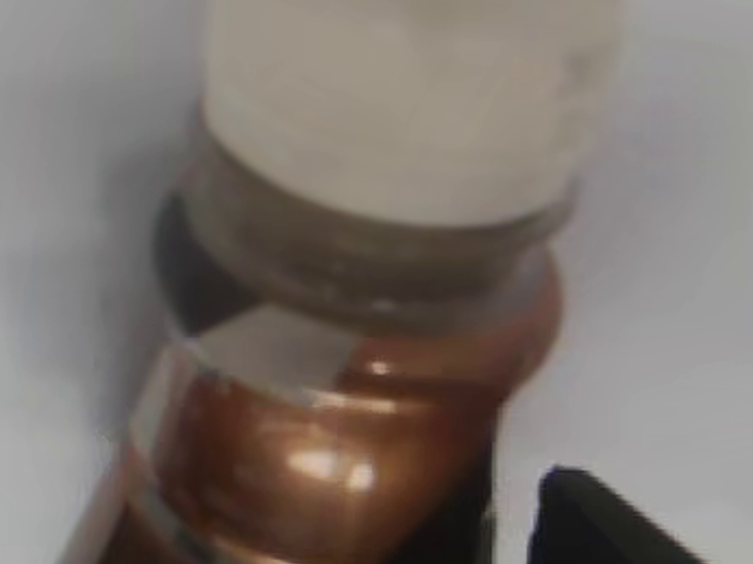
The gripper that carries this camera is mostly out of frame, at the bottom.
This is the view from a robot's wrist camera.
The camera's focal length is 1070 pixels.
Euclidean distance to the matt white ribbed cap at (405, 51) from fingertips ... 67 millimetres
